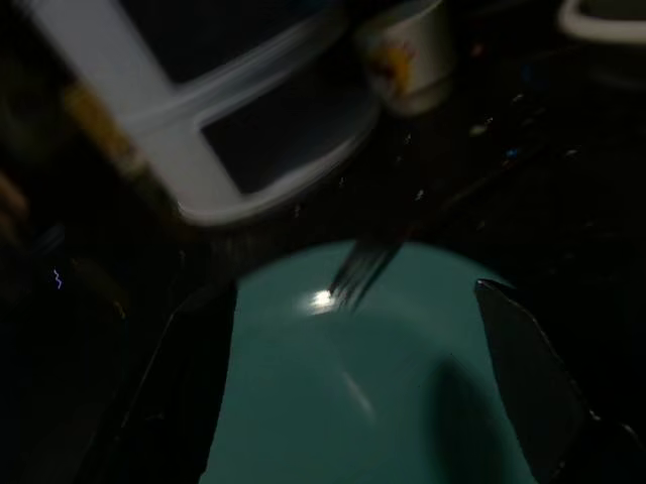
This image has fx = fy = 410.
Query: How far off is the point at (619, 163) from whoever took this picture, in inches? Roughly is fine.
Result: Approx. 9 in.
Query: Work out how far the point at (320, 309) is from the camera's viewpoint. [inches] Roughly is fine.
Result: Approx. 9 in.
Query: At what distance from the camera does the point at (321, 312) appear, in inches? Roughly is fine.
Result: Approx. 9 in.
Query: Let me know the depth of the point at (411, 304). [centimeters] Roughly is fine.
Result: Approx. 20 cm.
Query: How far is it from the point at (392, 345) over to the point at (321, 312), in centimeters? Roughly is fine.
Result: Approx. 5 cm.
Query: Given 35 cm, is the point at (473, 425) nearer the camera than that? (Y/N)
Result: Y.
